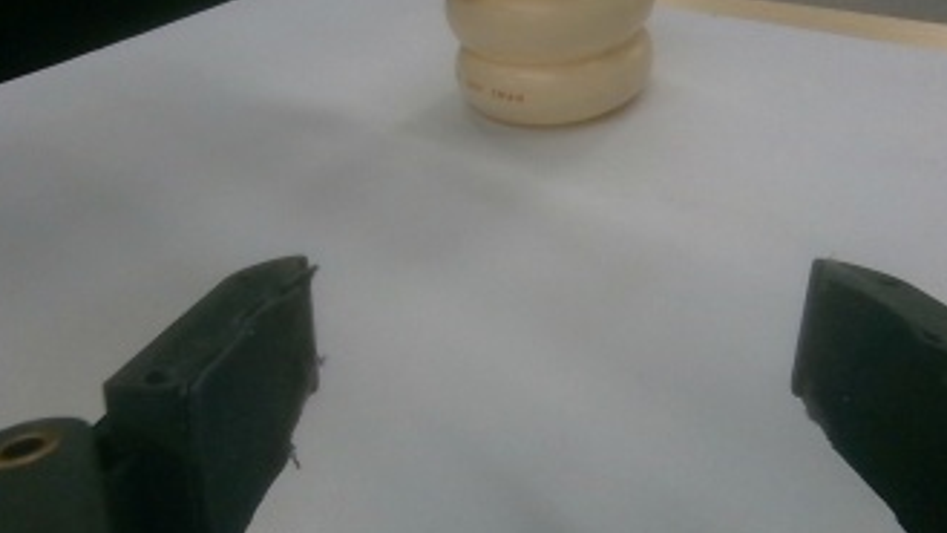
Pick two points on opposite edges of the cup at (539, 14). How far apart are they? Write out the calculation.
True span ≈ 9.4 cm
Edge pixels: (447, 14), (649, 14)
Apparent span = 649 - 447 = 202 px
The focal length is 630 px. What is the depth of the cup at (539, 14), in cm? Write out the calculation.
Depth = focal length · true span / apparent span = 630 · 9.4 / 202 = 29.3 cm
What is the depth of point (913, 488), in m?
0.075
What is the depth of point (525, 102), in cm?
29.6
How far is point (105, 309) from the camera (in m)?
0.238
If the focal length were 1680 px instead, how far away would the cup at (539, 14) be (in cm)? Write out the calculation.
Depth = focal length · true span / apparent span = 1680 · 9.4 / 202 = 78.2 cm
